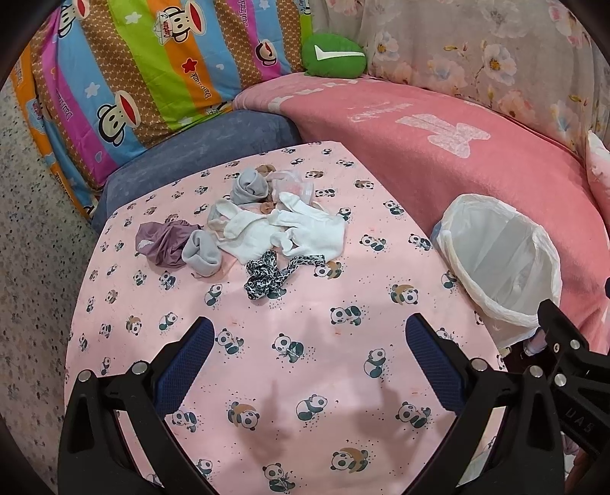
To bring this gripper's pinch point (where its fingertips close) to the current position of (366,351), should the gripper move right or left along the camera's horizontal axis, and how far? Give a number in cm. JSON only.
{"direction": "right", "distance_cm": 5.9}

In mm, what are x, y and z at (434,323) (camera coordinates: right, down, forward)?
(142, 84, 232)

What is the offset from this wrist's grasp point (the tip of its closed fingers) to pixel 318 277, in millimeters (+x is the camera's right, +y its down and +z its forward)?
(11, 0, 160)

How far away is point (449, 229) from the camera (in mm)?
299

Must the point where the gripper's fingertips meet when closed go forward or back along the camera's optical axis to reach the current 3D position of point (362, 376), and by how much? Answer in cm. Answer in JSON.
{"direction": "forward", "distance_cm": 7.7}

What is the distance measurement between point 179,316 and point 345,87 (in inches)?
37.41

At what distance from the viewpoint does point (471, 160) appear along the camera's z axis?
0.380 metres

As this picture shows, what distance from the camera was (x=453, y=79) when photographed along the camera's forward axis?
67.4cm

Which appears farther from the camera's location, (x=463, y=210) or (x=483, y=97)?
(x=483, y=97)

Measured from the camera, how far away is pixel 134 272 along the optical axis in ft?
1.071

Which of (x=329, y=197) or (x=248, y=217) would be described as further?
(x=329, y=197)

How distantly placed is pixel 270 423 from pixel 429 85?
1.280 meters

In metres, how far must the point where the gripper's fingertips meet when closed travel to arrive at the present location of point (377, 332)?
0.141

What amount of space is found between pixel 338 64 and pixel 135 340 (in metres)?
1.347

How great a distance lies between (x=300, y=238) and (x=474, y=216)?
1.067ft

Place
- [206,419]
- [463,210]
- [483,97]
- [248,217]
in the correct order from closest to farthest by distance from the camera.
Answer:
1. [206,419]
2. [248,217]
3. [463,210]
4. [483,97]

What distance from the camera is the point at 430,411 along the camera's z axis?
170 millimetres

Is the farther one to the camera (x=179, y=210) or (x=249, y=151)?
(x=249, y=151)

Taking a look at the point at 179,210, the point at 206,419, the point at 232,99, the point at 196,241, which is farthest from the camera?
the point at 232,99

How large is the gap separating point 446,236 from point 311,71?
1193 mm

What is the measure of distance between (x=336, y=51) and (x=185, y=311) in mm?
1313

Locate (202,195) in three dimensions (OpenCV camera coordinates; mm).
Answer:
(-223, -112, 440)

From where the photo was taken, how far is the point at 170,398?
61 mm

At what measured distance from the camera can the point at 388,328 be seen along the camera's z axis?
9.38 inches

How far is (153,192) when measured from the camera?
505 mm

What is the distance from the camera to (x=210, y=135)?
73.1 centimetres

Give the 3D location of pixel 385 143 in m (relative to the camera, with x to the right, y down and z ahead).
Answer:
(0.172, -0.244, 0.481)
